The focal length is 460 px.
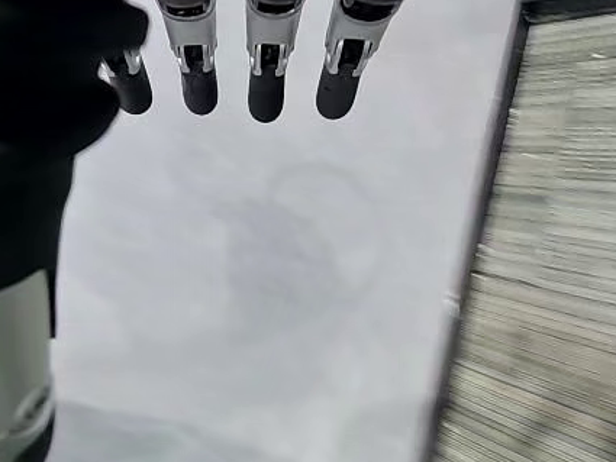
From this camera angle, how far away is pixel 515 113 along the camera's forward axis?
0.778 m

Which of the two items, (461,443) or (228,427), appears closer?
(228,427)

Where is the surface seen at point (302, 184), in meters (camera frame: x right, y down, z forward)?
(-0.006, -0.042, 0.413)

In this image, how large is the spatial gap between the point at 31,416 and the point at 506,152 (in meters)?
0.808

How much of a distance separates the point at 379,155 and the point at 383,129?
1.08 inches

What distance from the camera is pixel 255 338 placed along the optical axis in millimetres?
397

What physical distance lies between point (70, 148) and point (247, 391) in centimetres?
37.6

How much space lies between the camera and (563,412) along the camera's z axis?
63.8 cm

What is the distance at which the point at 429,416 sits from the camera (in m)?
0.668

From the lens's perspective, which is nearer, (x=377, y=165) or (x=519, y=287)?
(x=377, y=165)

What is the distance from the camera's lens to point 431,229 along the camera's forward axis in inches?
23.33

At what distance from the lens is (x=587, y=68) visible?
757mm

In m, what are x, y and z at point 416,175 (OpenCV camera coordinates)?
(0.122, -0.064, 0.551)

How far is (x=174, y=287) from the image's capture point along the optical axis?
1.065 ft

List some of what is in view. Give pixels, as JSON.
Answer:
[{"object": "striped floor", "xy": [600, 254]}, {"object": "grey wall", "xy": [268, 268]}]

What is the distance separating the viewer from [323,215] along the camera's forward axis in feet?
1.446

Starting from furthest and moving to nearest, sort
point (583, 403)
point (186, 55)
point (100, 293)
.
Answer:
point (583, 403), point (100, 293), point (186, 55)

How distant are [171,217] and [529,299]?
562 mm
